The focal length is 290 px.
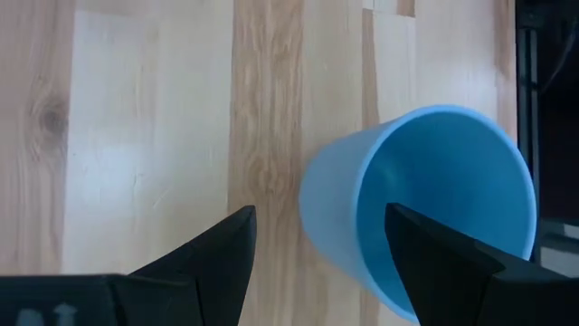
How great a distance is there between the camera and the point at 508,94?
0.24 metres

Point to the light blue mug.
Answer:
(425, 208)

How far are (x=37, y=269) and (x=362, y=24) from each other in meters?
0.25

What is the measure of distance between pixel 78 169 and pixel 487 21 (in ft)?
1.01

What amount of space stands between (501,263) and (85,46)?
0.21m

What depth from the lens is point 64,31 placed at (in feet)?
0.53

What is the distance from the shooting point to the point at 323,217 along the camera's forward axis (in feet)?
0.45

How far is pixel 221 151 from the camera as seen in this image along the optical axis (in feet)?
0.59

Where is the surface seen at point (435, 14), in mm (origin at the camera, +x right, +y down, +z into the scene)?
(109, -116, 221)

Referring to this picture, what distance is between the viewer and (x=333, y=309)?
19.7cm

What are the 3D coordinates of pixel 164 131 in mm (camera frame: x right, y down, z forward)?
(-76, -20, 173)

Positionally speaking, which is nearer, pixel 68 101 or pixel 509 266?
pixel 509 266

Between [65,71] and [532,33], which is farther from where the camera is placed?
[532,33]

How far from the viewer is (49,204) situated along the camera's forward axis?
0.16 meters

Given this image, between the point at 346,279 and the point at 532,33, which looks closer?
the point at 346,279

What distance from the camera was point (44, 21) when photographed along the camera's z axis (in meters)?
0.16

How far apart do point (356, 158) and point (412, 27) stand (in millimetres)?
157

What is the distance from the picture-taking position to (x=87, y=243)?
0.531 feet
